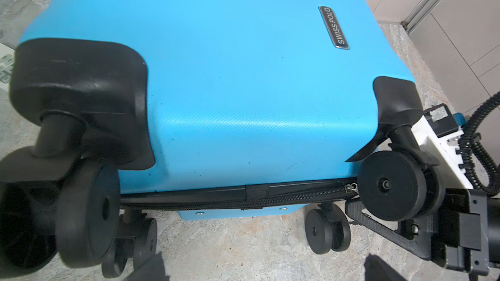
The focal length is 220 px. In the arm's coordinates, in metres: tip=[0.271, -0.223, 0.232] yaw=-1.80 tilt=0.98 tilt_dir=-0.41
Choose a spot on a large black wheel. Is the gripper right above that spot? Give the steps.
Large black wheel: at (11, 248)
Where the gripper would land: (220, 265)
Offset right in the image ~ -0.118 m
Offset up in the image ~ 0.007 m
Image right, in the arm's axes = (cos(yaw), sin(yaw)) = (cos(-1.80), sin(-1.80)) = (-0.227, -0.974)
Image up, in the arm's axes = (-sin(yaw), cos(yaw)) = (0.974, -0.227)
Move = offset right * image right + offset up * image up = -0.118 * (-0.227, -0.974) + 0.007 * (0.974, -0.227) = (0.034, 0.113) m
Target = tip + move = (0.271, -0.223) + (0.034, 0.113) = (0.305, -0.110) m
Length of the move = sqrt(0.034**2 + 0.113**2) = 0.118 m
Lined up (within 0.02 m)? 0.118 >= 0.02, so no
